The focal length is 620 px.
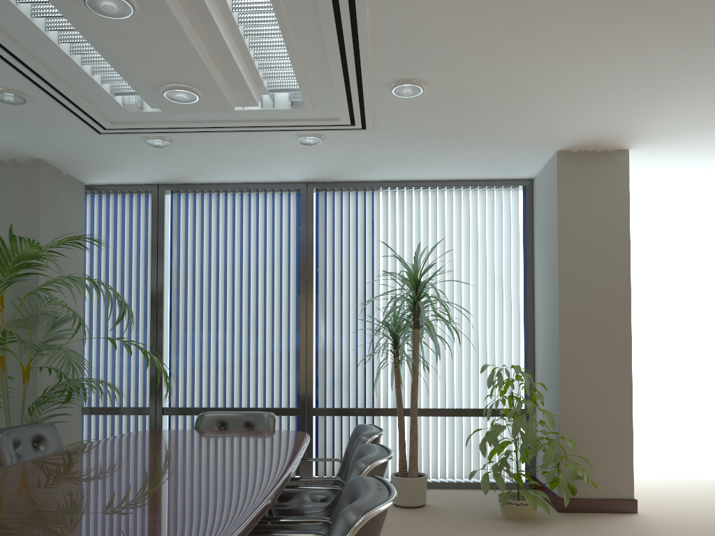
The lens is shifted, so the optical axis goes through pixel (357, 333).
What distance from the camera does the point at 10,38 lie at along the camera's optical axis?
3.36 metres

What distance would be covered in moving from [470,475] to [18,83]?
422 centimetres

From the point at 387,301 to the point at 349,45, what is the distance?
3083 millimetres

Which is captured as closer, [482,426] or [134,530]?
[134,530]

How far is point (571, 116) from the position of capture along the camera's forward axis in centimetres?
446

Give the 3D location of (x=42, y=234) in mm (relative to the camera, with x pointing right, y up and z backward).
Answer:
(-2790, 879, -5449)

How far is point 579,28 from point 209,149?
308 cm

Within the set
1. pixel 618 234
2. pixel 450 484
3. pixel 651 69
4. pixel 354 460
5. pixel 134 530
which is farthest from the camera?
pixel 450 484

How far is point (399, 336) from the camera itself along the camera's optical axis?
5078mm

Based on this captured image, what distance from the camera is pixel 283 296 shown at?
20.6 feet

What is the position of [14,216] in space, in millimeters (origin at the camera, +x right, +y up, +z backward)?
(-3023, 1029, -5423)

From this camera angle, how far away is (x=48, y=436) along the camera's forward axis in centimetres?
410

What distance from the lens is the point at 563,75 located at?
12.5 ft

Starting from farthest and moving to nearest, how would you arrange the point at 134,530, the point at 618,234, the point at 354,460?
the point at 618,234 → the point at 354,460 → the point at 134,530

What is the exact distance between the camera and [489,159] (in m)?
5.45

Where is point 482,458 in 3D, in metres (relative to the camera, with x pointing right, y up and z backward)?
(1.25, -1.24, -6.12)

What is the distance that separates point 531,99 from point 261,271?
316 cm

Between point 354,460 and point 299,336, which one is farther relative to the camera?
point 299,336

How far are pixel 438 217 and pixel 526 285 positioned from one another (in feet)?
3.64

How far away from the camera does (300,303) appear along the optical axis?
6134 mm

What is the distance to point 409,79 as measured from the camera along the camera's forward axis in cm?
387

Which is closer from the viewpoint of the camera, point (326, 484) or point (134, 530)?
point (134, 530)

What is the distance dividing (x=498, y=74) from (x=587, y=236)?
193cm
